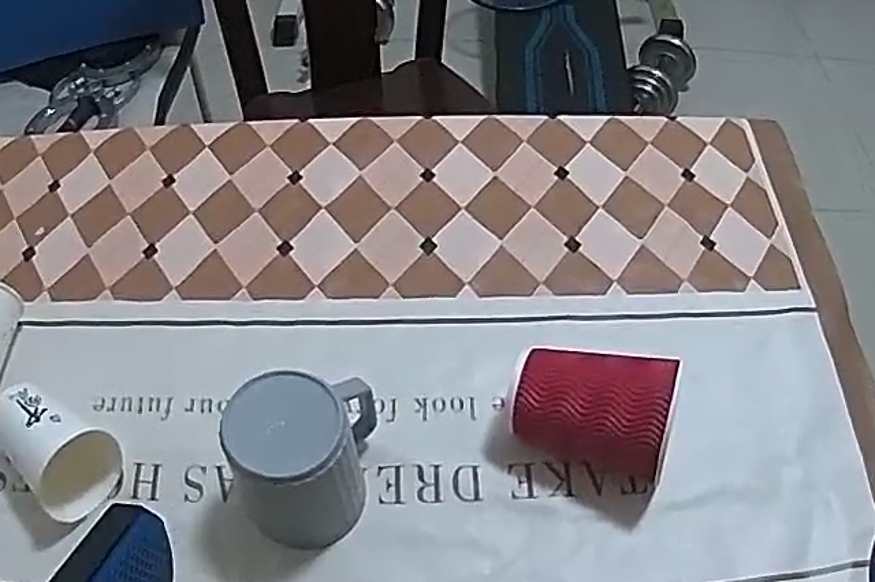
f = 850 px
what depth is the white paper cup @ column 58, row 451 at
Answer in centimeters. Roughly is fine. The white paper cup @ column 58, row 451 sits about 47 centimeters away.
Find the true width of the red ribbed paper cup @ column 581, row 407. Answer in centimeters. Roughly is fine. 7 centimeters, roughly.
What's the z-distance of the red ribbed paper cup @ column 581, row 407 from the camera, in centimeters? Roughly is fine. Close to 53 centimeters.
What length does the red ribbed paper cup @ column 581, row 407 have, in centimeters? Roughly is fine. Looks like 10 centimeters.
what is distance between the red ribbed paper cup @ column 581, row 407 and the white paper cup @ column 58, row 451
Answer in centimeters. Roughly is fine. 34 centimeters or so.
